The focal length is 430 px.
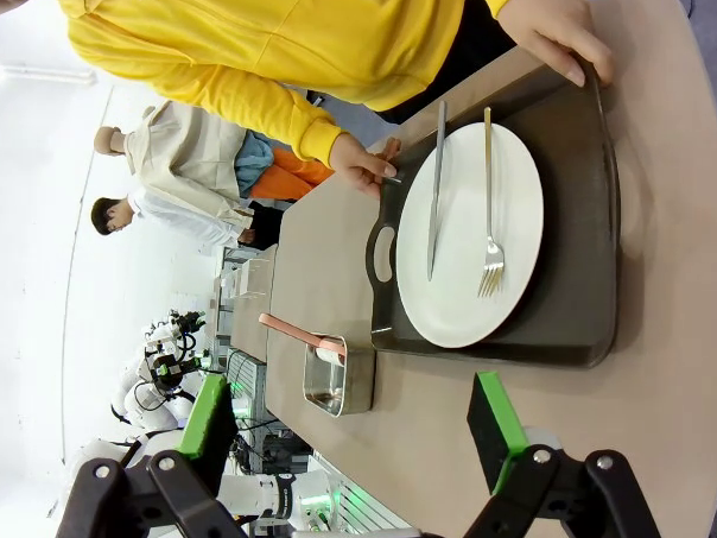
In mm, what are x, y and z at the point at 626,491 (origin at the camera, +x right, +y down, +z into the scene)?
(61, 50, 75)

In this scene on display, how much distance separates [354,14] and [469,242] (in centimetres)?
41.0

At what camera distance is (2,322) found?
11.675ft

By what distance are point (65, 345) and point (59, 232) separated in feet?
4.031

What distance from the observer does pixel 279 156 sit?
7.088ft

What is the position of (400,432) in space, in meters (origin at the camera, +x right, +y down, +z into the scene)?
(0.058, 0.227, 0.567)

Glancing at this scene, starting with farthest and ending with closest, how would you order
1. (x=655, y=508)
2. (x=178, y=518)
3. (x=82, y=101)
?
1. (x=82, y=101)
2. (x=655, y=508)
3. (x=178, y=518)

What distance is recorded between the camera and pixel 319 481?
105.4 cm

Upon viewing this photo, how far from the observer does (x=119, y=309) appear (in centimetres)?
417.3

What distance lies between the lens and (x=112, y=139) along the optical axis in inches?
71.47

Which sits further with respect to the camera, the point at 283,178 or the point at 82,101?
the point at 82,101

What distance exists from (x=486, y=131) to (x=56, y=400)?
5051 millimetres

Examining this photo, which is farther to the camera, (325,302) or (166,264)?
(166,264)

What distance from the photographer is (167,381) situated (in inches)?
40.40

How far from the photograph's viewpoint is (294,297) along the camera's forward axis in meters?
1.083

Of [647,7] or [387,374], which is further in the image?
[387,374]

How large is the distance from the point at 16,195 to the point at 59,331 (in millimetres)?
1634

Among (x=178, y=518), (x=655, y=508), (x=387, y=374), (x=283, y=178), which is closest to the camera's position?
(x=178, y=518)

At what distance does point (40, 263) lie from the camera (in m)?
3.812

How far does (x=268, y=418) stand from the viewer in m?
2.113

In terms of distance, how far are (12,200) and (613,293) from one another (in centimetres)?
536.3

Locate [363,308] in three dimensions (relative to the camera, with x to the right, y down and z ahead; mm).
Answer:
(9, 66, 726)

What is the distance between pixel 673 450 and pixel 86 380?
501.5 cm
